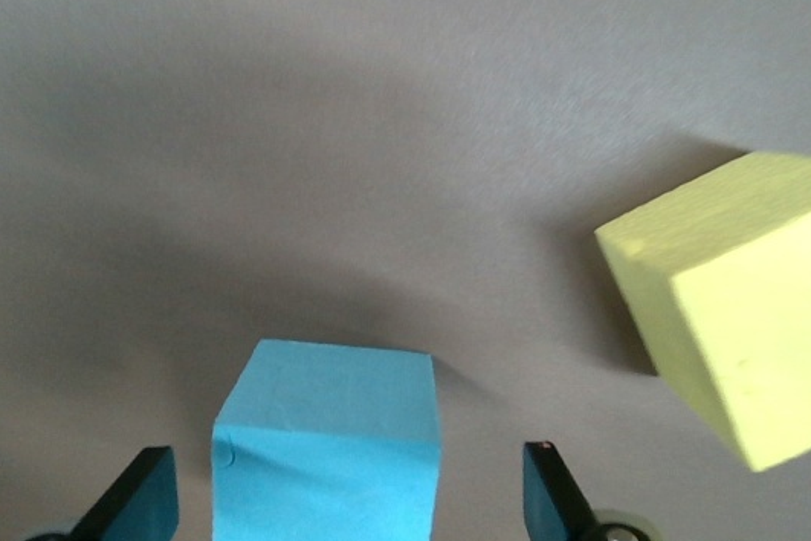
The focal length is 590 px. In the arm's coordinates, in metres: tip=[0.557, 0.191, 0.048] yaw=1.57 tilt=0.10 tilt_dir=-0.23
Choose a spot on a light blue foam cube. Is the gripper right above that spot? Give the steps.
Light blue foam cube: at (327, 471)
Going straight down, the gripper lands at: (351, 451)
Offset right in the picture ≈ -0.006 m
Offset up in the picture ≈ 0.000 m
Picture right, in the arm's axes = (cos(yaw), sin(yaw)) = (cos(1.57), sin(1.57)) = (0.001, 1.000)
Picture up, in the arm's axes = (-sin(yaw), cos(yaw)) = (-1.000, 0.001)
Move = offset right × picture right + offset up × picture up = -0.006 × (0.001, 1.000) + 0.000 × (-1.000, 0.001) = (0.000, -0.006) m
New position = tip + move = (0.557, 0.191) + (0.000, -0.006) = (0.557, 0.185) m
Length of the move = √(0.000² + (-0.006)²) = 0.006 m
Lined up (within 0.02 m)? 0.006 < 0.02, so yes
